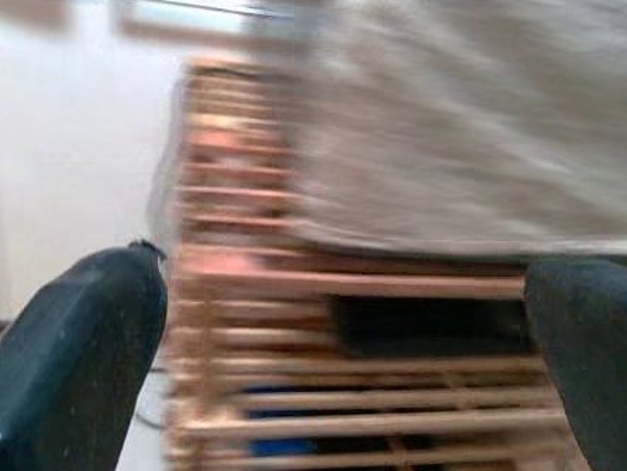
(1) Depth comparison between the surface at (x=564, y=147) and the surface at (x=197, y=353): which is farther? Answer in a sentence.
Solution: Of the pair the surface at (x=564, y=147) and the surface at (x=197, y=353), the one farther out is the surface at (x=197, y=353).
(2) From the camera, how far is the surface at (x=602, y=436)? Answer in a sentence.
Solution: The surface at (x=602, y=436) is at a depth of 8.2 cm.
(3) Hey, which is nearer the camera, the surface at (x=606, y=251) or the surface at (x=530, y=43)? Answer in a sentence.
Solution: For the surface at (x=606, y=251) versus the surface at (x=530, y=43), closer to the camera is the surface at (x=530, y=43).
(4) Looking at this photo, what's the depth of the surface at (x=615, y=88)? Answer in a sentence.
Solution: The z-distance from the camera to the surface at (x=615, y=88) is 43.4 cm.
